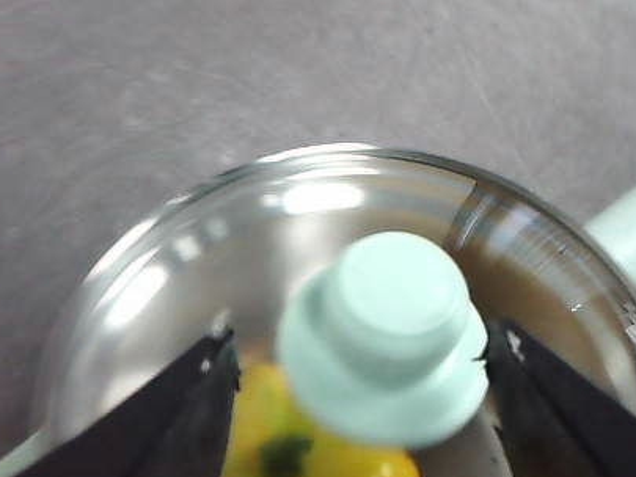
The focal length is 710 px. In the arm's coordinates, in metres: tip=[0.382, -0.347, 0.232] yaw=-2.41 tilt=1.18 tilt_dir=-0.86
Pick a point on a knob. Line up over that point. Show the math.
Knob: at (385, 341)
Where the gripper would land: (361, 460)
Gap right in the image ≈ 0.004 m
Gap up in the image ≈ 0.012 m
Image right, in the arm's axes = (cos(yaw), sin(yaw)) = (cos(-2.41), sin(-2.41)) = (-0.744, -0.668)
Image up, in the arm's axes = (-sin(yaw), cos(yaw)) = (0.668, -0.744)
Move = gap right · image right + gap up · image up = 0.004 · (-0.744, -0.668) + 0.012 · (0.668, -0.744) = (0.005, -0.012) m
New position = tip + move = (0.382, -0.347) + (0.005, -0.012) = (0.387, -0.359) m
Distance to move = √(0.005² + (-0.012)²) = 0.013 m
Lined up before the move (within 0.02 m)? 0.013 < 0.02, so yes
